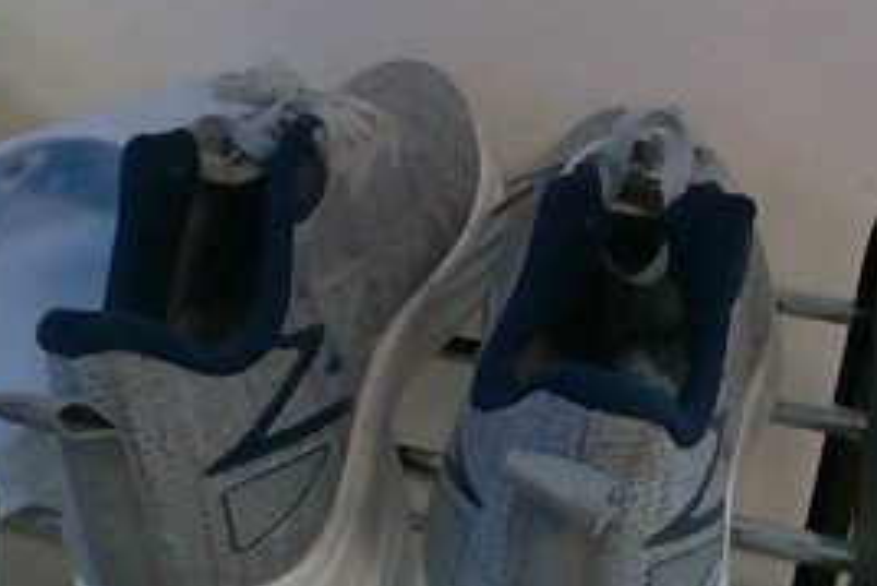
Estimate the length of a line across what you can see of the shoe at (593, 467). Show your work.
Physical size ≈ 6.1 cm
Opposite edges: (454, 444), (732, 490)
Size in the image = √((732 - 454)² + (490 - 444)²) = 282 px
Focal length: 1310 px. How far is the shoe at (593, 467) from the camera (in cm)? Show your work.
Distance = focal length · physical size / size in the image = 1310 · 6.1 / 282 = 28.3 cm
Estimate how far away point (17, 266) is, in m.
0.44
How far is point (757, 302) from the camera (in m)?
0.37
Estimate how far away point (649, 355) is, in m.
0.31
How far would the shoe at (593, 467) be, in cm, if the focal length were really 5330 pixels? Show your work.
Distance = focal length · physical size / size in the image = 5330 · 6.1 / 282 = 115.3 cm
